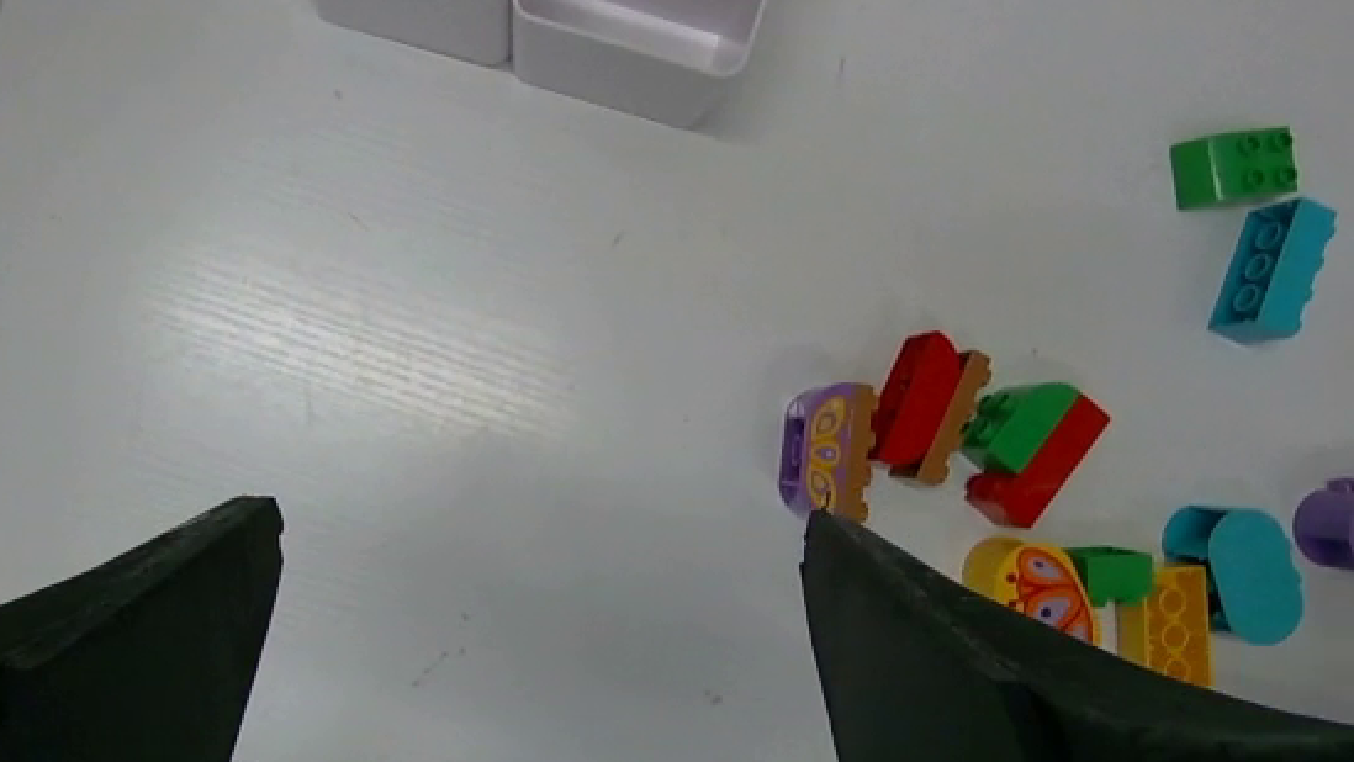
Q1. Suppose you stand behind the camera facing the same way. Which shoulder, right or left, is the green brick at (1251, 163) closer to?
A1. Right.

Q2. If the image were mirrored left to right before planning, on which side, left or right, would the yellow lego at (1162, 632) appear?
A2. Left.

